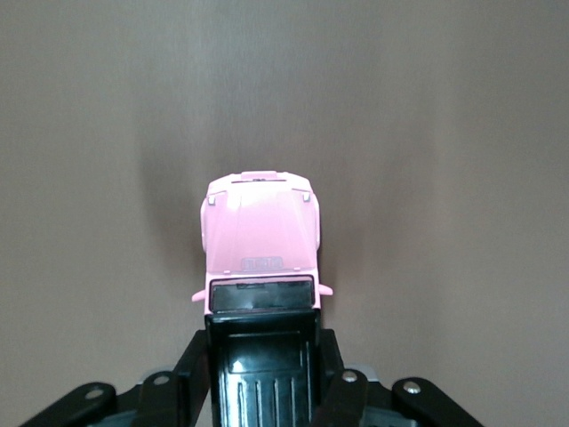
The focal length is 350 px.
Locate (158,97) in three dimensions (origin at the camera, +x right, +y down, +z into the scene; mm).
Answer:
(-60, -56, 161)

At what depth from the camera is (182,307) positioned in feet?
0.569

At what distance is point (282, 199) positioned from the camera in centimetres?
14.5

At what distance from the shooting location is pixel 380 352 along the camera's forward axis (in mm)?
182

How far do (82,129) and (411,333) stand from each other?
19.3 cm

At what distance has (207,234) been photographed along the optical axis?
5.75 inches

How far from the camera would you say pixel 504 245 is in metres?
0.179

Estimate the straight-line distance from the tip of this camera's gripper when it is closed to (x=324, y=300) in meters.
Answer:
0.037

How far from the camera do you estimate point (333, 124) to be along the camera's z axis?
6.56 inches

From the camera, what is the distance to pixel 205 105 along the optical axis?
162mm

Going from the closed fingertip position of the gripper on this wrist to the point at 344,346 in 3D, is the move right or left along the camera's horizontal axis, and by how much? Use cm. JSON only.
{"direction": "right", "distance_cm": 4.0}

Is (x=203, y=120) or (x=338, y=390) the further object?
(x=203, y=120)

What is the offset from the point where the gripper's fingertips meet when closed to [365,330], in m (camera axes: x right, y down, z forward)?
(0.051, -0.003, 0.016)

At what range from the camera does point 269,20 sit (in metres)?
0.159

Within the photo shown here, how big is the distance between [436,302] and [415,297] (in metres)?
0.012

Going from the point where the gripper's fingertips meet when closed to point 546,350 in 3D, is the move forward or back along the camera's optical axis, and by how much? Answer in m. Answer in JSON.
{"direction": "forward", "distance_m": 0.023}

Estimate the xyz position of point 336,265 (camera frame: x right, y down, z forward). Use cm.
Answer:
(2.5, 2.4, 17.5)

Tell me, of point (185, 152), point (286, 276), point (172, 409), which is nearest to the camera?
point (172, 409)

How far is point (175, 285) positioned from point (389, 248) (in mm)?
110

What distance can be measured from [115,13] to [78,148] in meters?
0.064

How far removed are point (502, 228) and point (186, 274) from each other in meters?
0.164

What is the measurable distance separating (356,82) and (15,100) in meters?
0.159

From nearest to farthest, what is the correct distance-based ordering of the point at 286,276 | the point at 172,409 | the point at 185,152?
the point at 172,409 < the point at 286,276 < the point at 185,152

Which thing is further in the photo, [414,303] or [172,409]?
[414,303]

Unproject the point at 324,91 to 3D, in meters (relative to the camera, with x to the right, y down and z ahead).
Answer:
(0.018, -0.060, 0.164)

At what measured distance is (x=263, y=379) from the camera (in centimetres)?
13.2

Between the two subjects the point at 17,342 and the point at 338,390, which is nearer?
the point at 338,390
